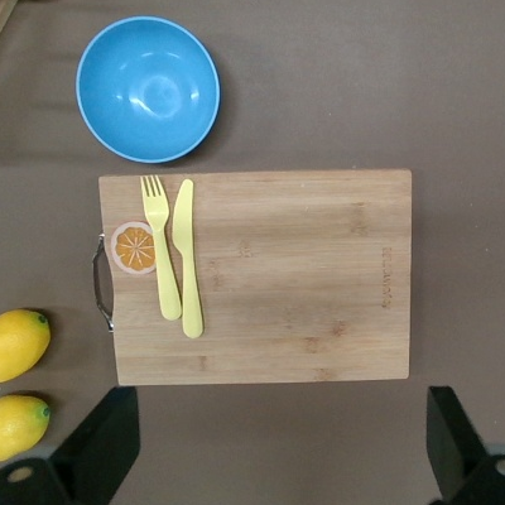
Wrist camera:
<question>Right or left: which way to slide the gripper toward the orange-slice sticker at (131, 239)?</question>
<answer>Left, that's it.</answer>
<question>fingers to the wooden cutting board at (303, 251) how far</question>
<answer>My estimate: 36.8 cm.</answer>
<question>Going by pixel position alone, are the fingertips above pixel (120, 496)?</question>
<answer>Yes.</answer>
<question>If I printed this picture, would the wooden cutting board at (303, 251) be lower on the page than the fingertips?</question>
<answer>No.</answer>
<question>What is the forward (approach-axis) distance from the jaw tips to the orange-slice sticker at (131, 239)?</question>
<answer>36.1 cm from the fingertips.</answer>
